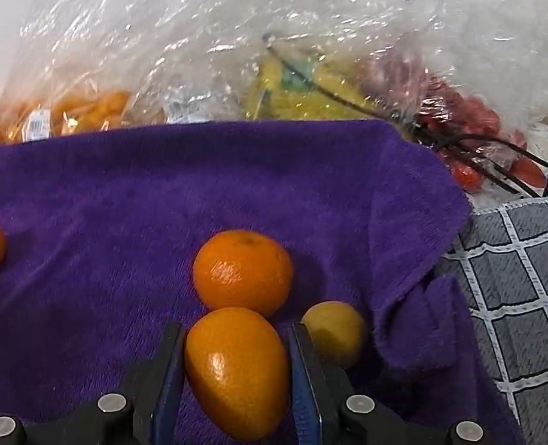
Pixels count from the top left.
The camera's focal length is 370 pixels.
<question>How far from the camera would you say the spot at (x=115, y=227) is? A rough figure will do.</question>
<answer>21 centimetres</answer>
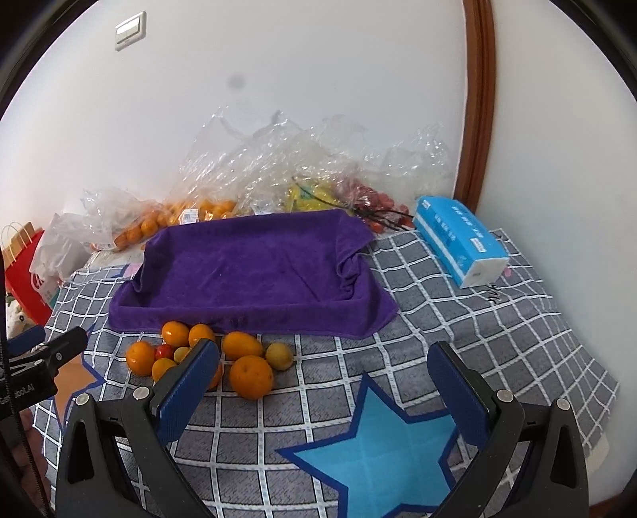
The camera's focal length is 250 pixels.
<question>How far from the camera would you say the spot at (x=374, y=355) is? A rough figure will do.</question>
<answer>23 centimetres</answer>
